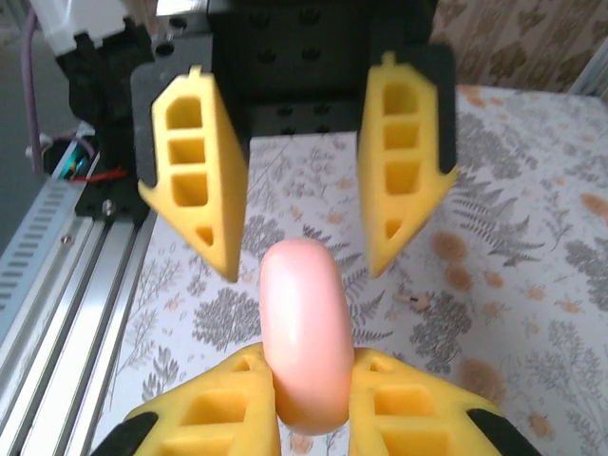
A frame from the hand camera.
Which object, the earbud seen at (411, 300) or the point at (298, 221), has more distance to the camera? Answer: the point at (298, 221)
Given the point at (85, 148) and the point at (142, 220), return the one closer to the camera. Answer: the point at (142, 220)
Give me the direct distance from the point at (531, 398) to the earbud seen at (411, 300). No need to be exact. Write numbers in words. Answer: five inches
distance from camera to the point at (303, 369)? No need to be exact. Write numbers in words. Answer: three inches
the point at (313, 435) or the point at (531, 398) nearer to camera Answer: the point at (313, 435)
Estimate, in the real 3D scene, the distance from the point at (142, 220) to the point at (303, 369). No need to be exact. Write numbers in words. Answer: fourteen inches
